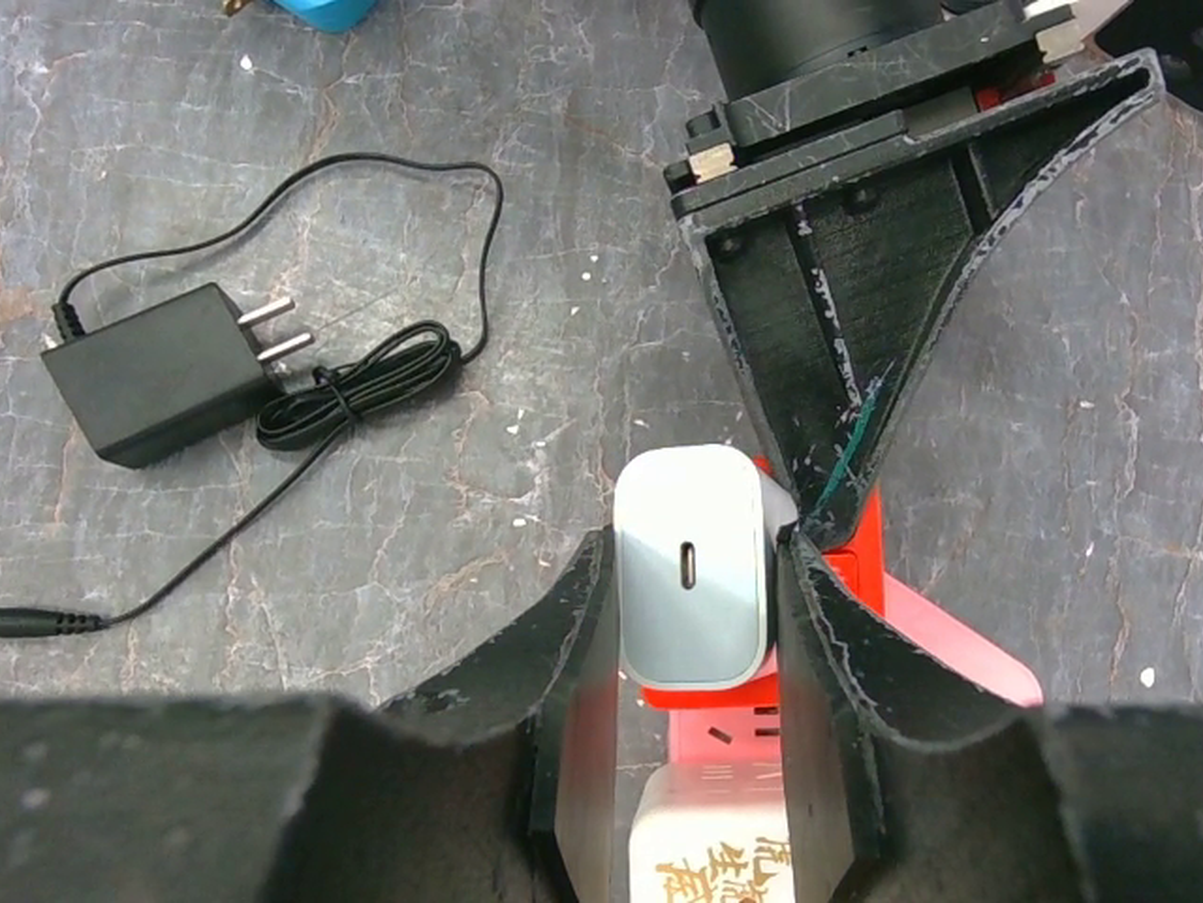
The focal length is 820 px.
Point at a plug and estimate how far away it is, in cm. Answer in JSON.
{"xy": [160, 377], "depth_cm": 22.6}
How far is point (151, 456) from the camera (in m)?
0.237
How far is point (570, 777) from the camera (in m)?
0.076
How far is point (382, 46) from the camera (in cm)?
28.3
